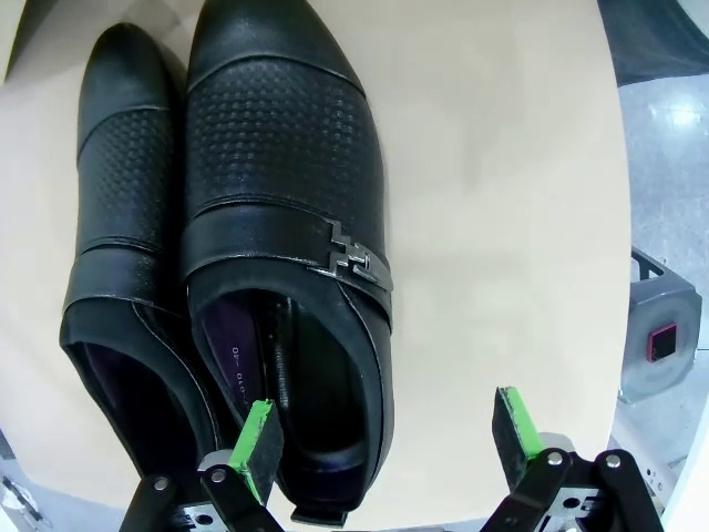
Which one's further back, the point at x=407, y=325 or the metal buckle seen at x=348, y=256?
point at x=407, y=325
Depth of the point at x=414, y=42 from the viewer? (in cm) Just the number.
19
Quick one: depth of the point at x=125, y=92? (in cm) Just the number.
17
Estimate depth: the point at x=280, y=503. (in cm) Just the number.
28
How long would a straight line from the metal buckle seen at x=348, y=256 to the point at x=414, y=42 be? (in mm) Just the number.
133
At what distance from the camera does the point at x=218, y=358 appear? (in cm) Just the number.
15
